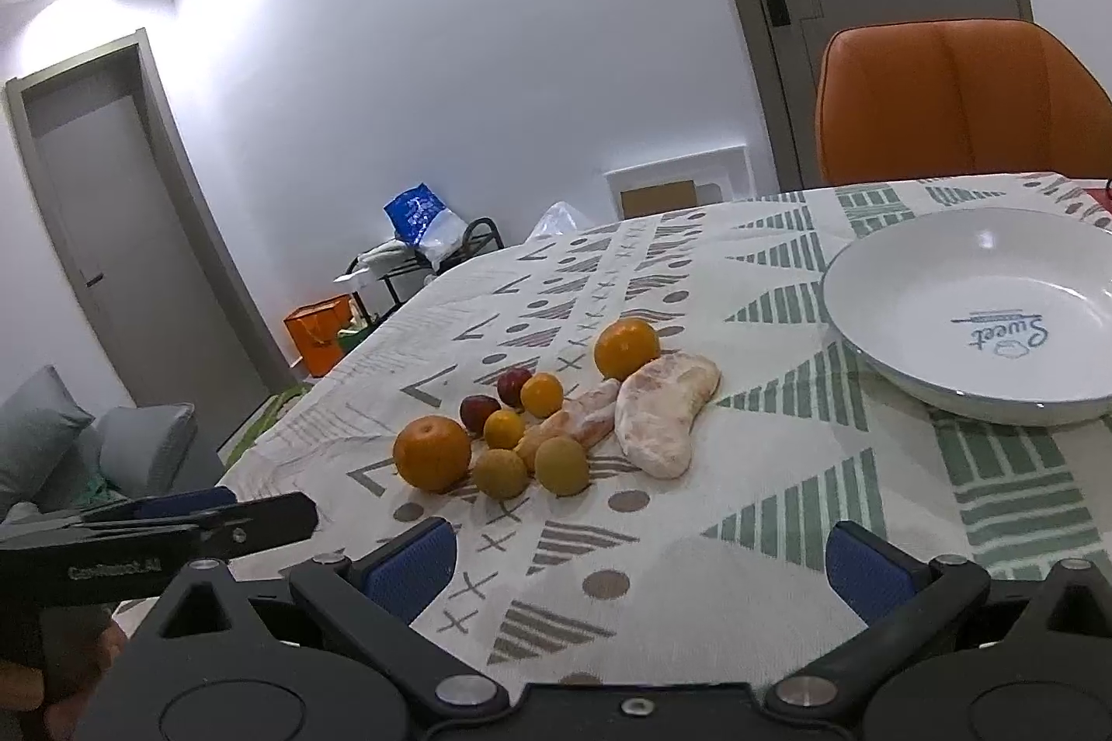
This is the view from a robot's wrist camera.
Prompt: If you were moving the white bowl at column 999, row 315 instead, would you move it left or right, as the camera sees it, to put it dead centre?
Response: left

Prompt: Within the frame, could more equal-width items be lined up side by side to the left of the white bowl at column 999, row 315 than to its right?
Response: yes

